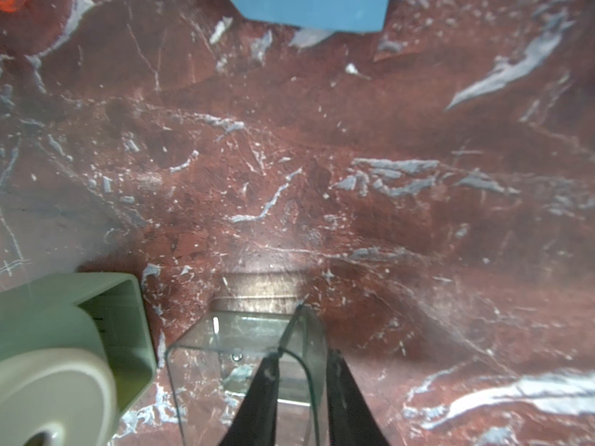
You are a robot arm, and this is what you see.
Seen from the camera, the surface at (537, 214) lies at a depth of 0.08 metres.
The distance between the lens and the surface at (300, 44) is 0.09 metres.
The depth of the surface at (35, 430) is 0.08 metres.
